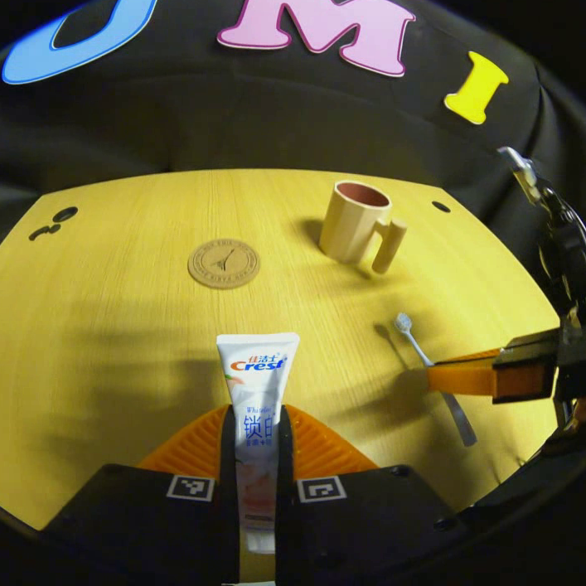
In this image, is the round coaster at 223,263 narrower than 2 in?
no

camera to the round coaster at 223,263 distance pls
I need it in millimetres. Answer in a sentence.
The round coaster at 223,263 has a depth from the camera of 318 mm.

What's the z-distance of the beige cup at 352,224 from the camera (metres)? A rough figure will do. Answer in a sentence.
In this image, the depth of the beige cup at 352,224 is roughly 0.29 m.

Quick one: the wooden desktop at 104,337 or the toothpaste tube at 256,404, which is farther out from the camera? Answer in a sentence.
Between the wooden desktop at 104,337 and the toothpaste tube at 256,404, the one that lies farther from the camera is the wooden desktop.

